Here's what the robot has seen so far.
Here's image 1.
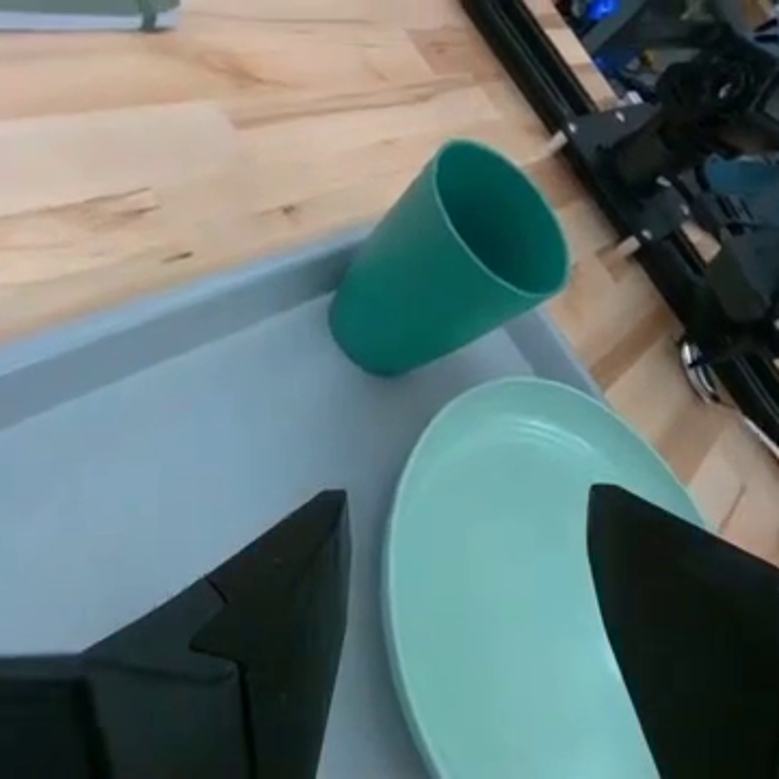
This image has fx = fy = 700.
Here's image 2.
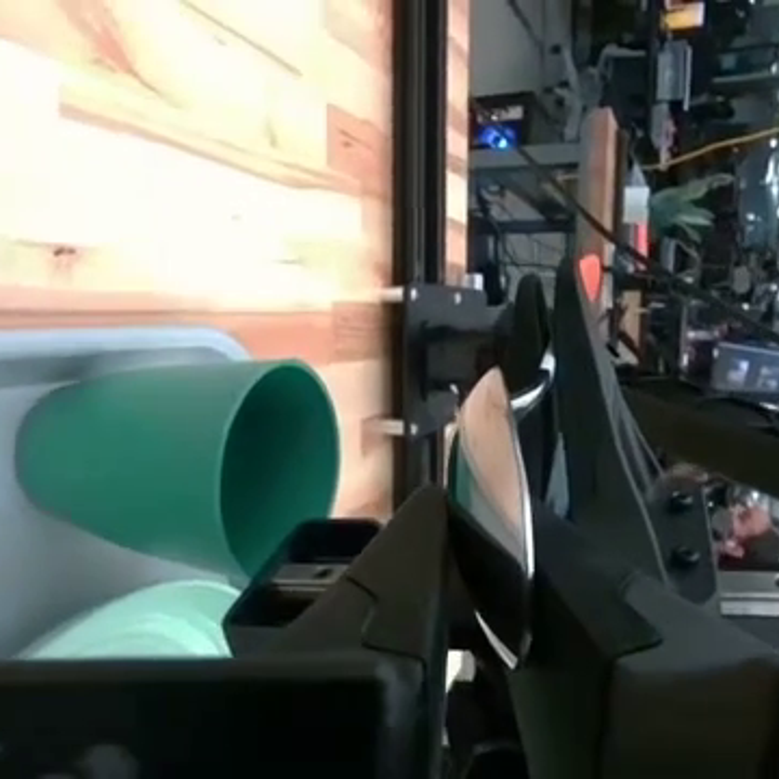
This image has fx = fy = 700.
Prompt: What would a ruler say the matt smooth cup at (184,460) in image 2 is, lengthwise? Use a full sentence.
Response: End to end, the matt smooth cup at (184,460) in image 2 spans about 12.1 centimeters.

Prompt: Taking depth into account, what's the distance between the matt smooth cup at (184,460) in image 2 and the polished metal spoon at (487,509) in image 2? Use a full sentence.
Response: The segment joining the matt smooth cup at (184,460) in image 2 and the polished metal spoon at (487,509) in image 2 has a length of 16.3 centimeters.

